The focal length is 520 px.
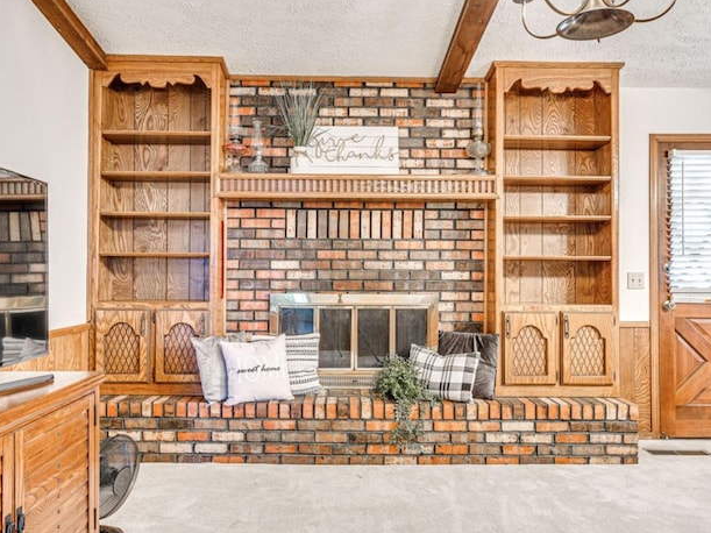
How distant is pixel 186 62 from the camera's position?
327cm

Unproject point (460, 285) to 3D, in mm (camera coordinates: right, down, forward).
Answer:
(711, 131, 3526)

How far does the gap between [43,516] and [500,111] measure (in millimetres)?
3159

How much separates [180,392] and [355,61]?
93.0 inches

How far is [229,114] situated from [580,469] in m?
3.07

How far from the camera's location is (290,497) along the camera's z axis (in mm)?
2462

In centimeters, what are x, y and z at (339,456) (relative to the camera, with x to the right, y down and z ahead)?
(-9, 108, 292)

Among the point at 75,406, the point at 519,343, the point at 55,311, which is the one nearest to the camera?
the point at 75,406

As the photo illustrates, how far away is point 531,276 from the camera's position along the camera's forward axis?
3.61 metres

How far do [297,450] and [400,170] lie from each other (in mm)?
1926

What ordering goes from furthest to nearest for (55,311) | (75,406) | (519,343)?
(519,343), (55,311), (75,406)

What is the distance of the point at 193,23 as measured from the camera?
2844 mm

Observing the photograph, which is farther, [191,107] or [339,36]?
[191,107]

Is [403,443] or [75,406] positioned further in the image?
[403,443]

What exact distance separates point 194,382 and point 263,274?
820 mm

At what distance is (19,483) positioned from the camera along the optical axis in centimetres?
134

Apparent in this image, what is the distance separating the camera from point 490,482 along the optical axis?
2.67 meters

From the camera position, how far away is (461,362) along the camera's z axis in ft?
10.1

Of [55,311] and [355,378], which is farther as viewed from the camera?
[355,378]

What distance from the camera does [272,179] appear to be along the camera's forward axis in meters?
3.28

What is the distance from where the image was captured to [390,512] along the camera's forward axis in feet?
7.59

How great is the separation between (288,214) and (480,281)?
138 cm

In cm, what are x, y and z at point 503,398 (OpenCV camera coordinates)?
(92, 82, 322)
